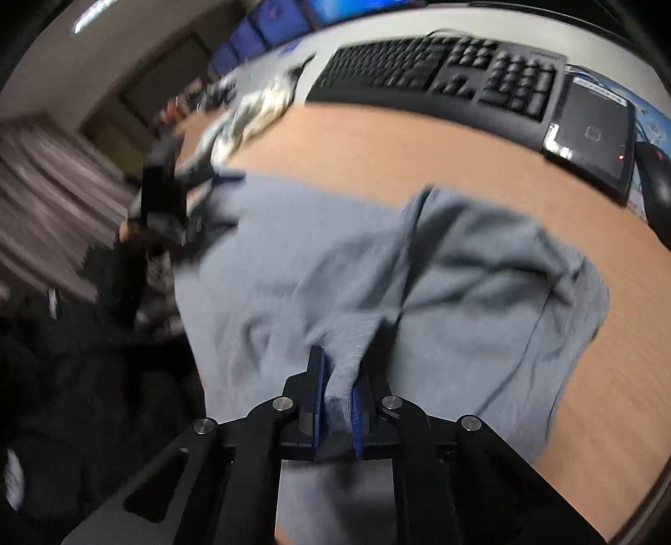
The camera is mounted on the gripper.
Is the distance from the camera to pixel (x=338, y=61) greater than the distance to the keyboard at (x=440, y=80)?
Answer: Yes
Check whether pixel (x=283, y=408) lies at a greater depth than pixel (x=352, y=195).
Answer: No
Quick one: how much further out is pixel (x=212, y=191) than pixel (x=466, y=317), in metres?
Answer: Pixel (x=212, y=191) is farther by 0.208 meters.
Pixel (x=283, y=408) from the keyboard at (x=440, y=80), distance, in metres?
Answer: 0.355 meters
